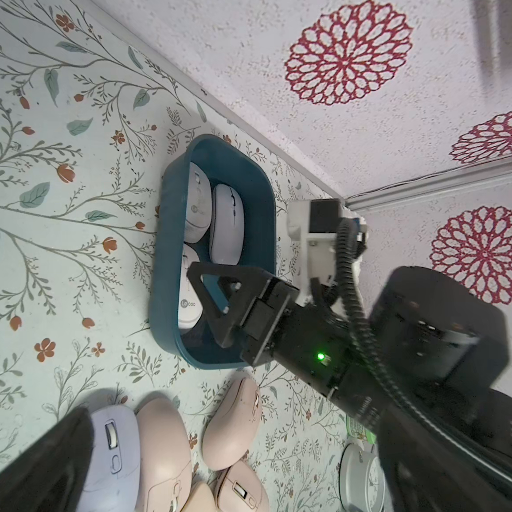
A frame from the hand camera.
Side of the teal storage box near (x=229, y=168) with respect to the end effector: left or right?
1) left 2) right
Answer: 1) left
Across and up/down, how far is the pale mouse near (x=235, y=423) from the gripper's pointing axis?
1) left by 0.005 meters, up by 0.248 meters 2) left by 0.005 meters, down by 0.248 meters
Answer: 2) left by 0.005 meters, down by 0.248 meters
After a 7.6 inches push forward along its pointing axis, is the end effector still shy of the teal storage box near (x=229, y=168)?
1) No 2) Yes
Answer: 2) Yes
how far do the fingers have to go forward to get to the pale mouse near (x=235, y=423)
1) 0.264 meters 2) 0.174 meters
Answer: 2) 0.174 meters
